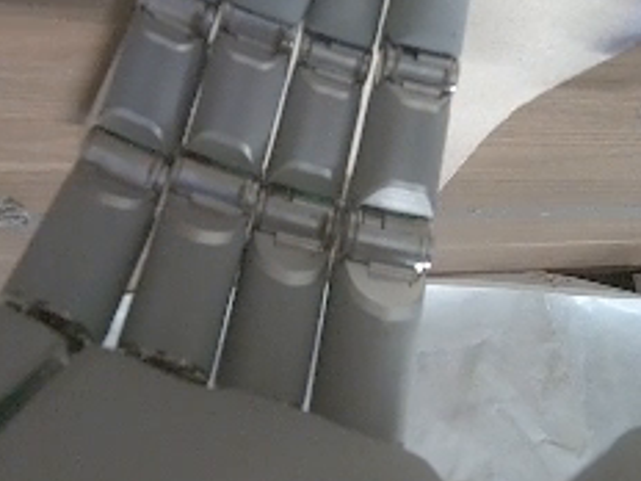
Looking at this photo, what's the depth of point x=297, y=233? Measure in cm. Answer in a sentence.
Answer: Measured from the camera, point x=297, y=233 is 10.7 centimetres away.
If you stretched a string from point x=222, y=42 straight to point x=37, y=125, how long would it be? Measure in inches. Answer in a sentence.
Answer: Point x=37, y=125 lies at a distance from point x=222, y=42 of about 5.8 inches.
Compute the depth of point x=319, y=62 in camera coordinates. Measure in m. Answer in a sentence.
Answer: The distance from the camera to point x=319, y=62 is 0.105 metres.
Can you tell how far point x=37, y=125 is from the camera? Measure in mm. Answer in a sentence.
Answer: The estimated depth of point x=37, y=125 from the camera is 223 millimetres.
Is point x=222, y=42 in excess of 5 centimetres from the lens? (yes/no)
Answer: yes
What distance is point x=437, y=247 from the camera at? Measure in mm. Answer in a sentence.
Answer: The distance between the lens and point x=437, y=247 is 511 millimetres.
